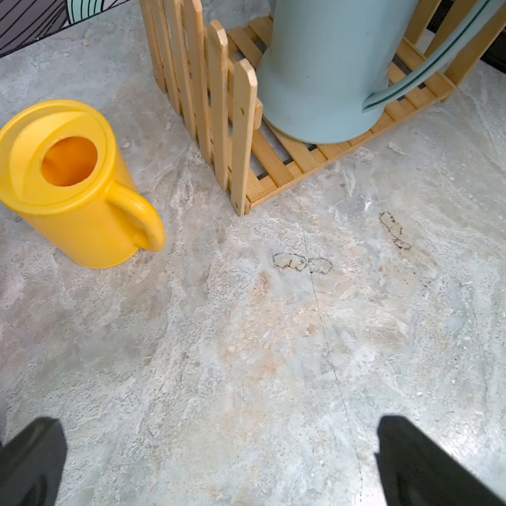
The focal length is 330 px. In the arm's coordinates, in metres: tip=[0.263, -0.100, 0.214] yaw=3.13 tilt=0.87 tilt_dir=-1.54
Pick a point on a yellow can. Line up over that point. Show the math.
Yellow can: at (70, 202)
Going straight down, the gripper lands at: (229, 405)
Offset right in the image ≈ -0.106 m
Offset up in the image ≈ 0.124 m
Image right, in the arm's axes = (cos(yaw), sin(yaw)) = (cos(3.13), sin(3.13)) = (-1.000, 0.012)
Image up, in the arm's axes = (-sin(yaw), cos(yaw)) = (-0.012, -1.000)
Move = offset right × image right + offset up × image up = -0.106 × (-1.000, 0.012) + 0.124 × (-0.012, -1.000) = (0.105, -0.125) m
New position = tip + move = (0.263, -0.100) + (0.105, -0.125) = (0.368, -0.225) m
Length of the move = √(0.105² + (-0.125)²) = 0.163 m
Already lined up (within 0.02 m)? 0.163 ≥ 0.02, so no
